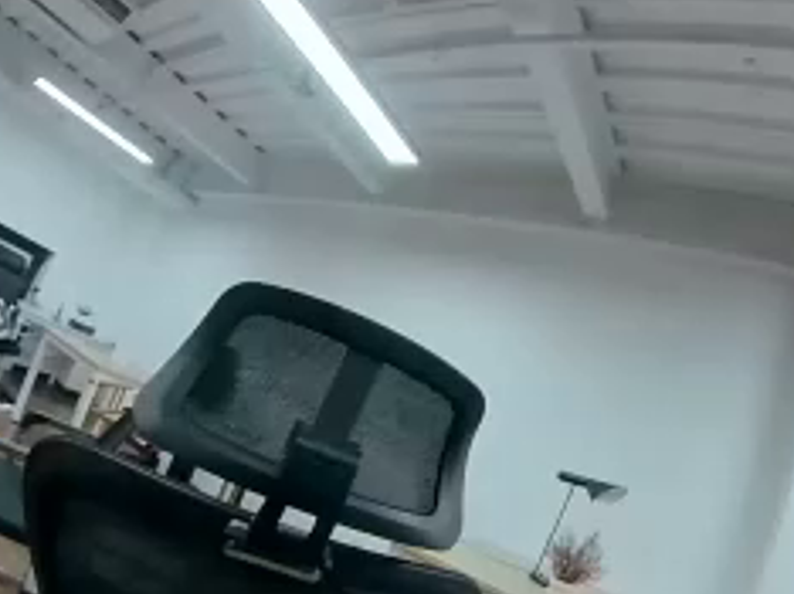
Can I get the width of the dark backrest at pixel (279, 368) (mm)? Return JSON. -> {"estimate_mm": 170}
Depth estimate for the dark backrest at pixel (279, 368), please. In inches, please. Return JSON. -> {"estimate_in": 17.5}
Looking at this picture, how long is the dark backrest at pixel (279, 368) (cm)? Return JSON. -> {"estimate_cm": 30.0}
